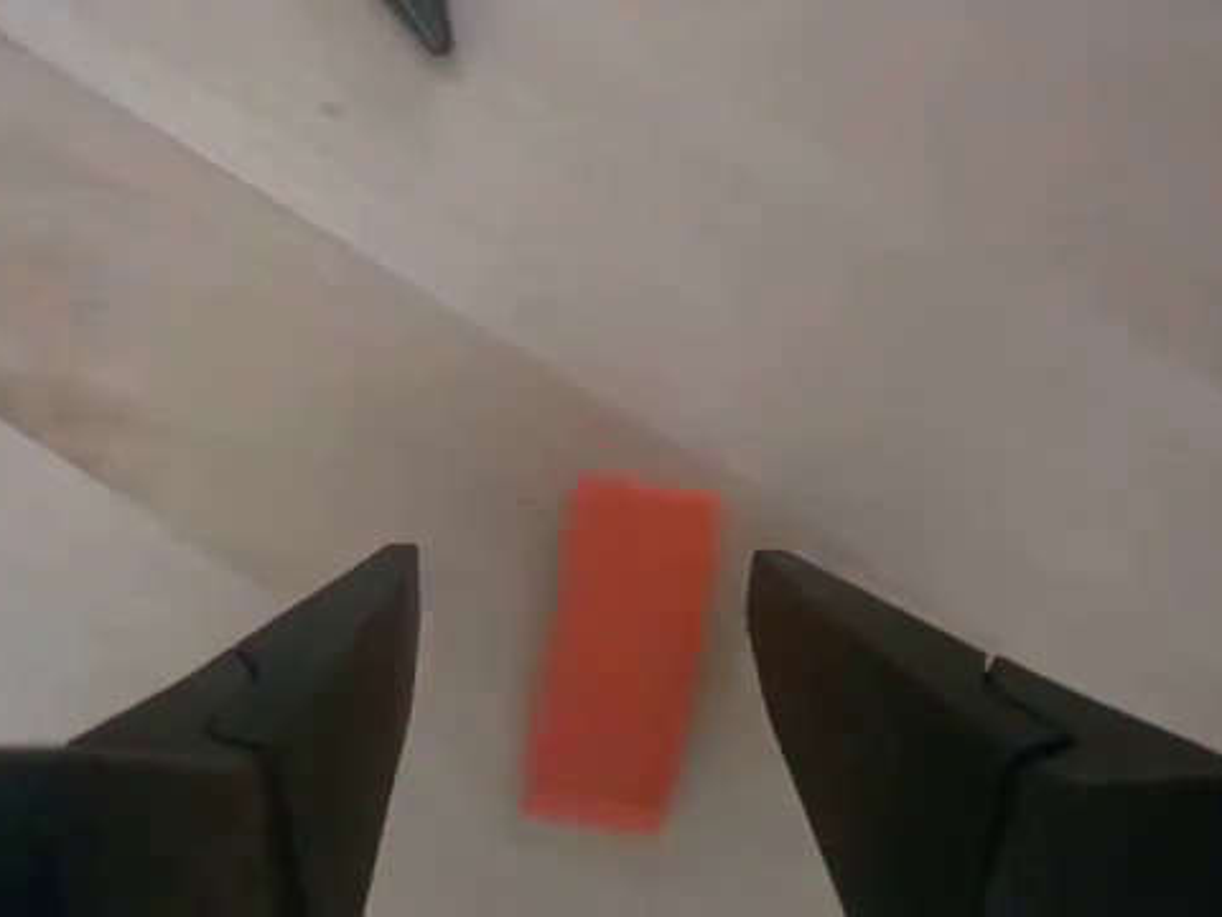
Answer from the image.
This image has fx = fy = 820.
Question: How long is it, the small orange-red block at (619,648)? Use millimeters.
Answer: About 48mm

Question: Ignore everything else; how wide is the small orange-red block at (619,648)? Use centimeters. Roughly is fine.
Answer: About 2cm

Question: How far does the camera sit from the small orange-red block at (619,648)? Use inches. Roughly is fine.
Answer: About 4in

